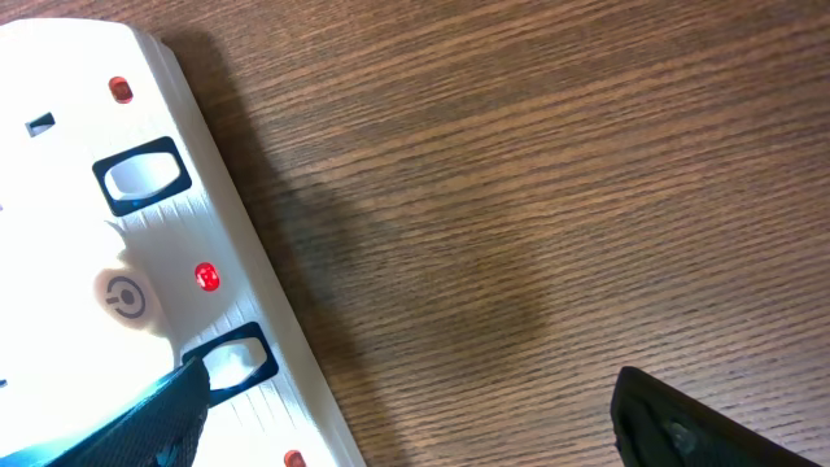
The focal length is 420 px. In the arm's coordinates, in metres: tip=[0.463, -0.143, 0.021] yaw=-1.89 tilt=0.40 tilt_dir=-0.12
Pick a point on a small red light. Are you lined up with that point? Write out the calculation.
Small red light: pixel (205, 271)
Where the gripper would land: (419, 346)
Offset right in the picture ≈ -0.056 m
Offset up in the picture ≈ 0.024 m
Picture right, in the arm's axes = (cos(yaw), sin(yaw)) = (cos(-1.89), sin(-1.89)) = (-0.314, -0.949)
Picture up, in the arm's axes = (-sin(yaw), cos(yaw)) = (0.949, -0.314)
Move = offset right · picture right + offset up · picture up = -0.056 · (-0.314, -0.949) + 0.024 · (0.949, -0.314) = (0.040, 0.046) m
Goal = tip + move = (0.463, -0.143) + (0.040, 0.046) = (0.503, -0.097) m
Length of the move = √(0.040² + 0.046²) = 0.061 m
Lined up (within 0.02 m)? 0.061 ≥ 0.02, so no
